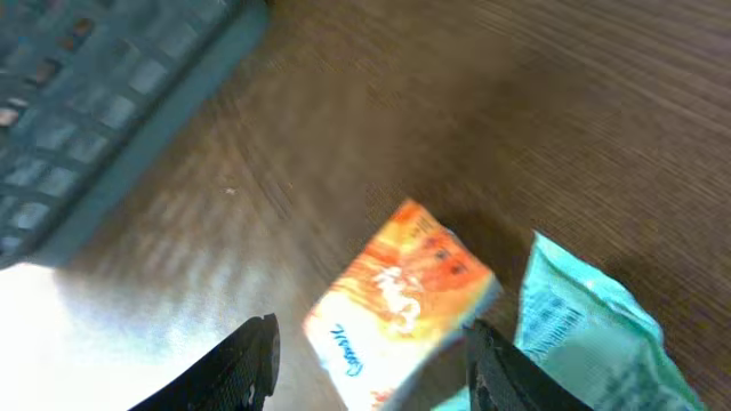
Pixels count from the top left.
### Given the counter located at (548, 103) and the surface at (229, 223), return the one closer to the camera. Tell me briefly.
Going with the counter located at (548, 103).

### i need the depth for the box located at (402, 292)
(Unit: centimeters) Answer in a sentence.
The box located at (402, 292) sits about 14.7 centimetres away.

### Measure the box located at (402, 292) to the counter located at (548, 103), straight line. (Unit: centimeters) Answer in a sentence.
My estimate is 11.5 centimetres.

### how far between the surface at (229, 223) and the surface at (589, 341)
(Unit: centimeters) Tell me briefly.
roughly 21.8 centimetres

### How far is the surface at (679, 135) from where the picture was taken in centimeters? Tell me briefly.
Somewhere near 14.5 centimetres.

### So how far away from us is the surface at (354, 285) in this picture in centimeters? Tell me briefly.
Around 16.1 centimetres.

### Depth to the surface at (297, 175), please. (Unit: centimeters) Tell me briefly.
Roughly 23.8 centimetres from the viewpoint.

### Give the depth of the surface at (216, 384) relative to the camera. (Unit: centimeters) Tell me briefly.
Somewhere near 6.4 centimetres.

